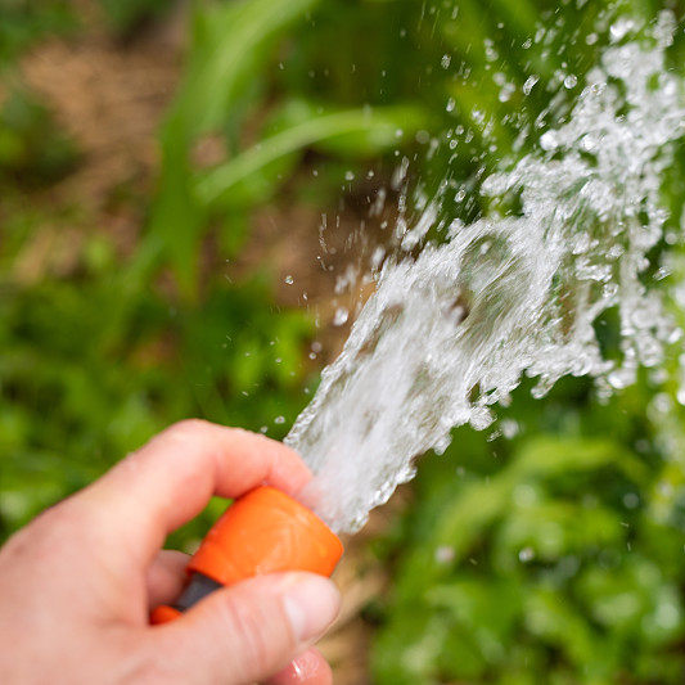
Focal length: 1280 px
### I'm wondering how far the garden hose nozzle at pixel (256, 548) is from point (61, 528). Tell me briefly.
Point (61, 528) and the garden hose nozzle at pixel (256, 548) sit about 5.5 cm from each other.

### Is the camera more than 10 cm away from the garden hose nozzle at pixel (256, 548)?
Yes.

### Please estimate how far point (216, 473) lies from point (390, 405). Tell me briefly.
Between point (216, 473) and point (390, 405), the distance is 11.0 cm.

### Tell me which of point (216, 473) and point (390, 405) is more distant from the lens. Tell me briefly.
In this photo, of point (216, 473) and point (390, 405), the more distant one is point (390, 405).

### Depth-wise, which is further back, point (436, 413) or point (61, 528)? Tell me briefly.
Comparing point (61, 528) and point (436, 413), the more distant object is point (436, 413).

